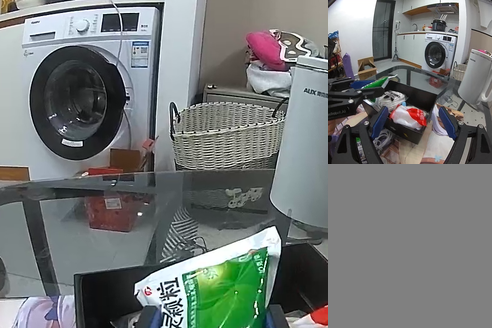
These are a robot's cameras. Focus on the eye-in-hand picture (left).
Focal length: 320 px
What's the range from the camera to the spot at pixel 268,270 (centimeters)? Approximately 11.2 cm
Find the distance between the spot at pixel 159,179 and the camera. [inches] Approximately 21.3 in
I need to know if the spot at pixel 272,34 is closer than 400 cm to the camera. Yes
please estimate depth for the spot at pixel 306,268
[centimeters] Approximately 21.7 cm
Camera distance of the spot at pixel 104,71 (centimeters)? Approximately 117.7 cm
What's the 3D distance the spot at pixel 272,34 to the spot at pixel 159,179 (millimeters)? Approximately 1308 mm
